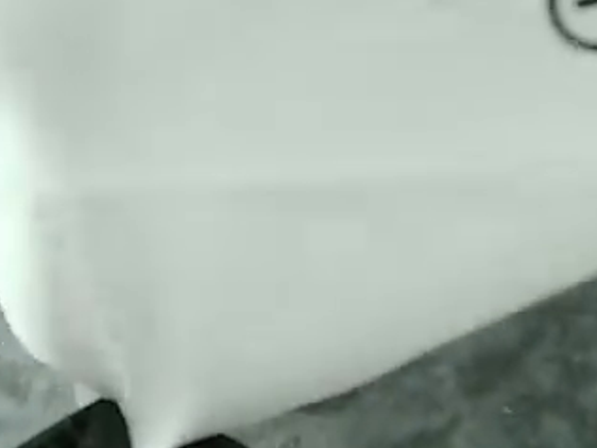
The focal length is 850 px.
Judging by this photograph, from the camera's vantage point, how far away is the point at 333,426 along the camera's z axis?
0.534 ft

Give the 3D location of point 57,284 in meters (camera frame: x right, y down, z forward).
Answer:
(-0.038, 0.009, 0.130)

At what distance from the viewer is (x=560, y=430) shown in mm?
171

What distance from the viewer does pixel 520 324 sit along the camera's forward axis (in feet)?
0.518

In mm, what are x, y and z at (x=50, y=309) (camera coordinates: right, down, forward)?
(-39, 13, 131)

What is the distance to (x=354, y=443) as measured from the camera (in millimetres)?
165

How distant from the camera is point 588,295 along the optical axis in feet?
0.518

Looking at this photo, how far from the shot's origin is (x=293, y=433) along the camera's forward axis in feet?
0.531

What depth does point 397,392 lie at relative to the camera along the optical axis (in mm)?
161

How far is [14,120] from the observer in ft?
0.395

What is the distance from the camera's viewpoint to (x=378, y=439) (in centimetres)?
16.6

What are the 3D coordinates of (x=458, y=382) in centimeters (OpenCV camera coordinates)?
(2.9, 3.0, 16.2)
